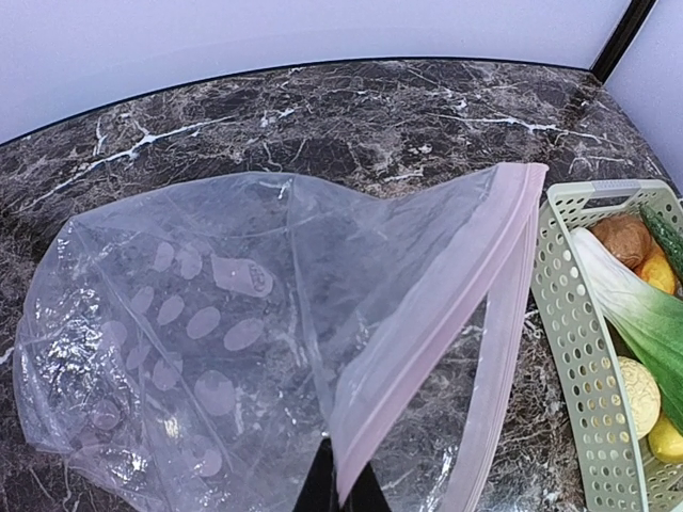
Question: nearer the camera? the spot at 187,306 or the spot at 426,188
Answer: The spot at 187,306.

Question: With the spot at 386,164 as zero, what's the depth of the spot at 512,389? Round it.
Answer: Approximately -4 inches.

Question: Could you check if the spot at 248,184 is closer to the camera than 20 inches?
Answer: Yes.

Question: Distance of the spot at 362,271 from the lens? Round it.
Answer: Approximately 12 inches.

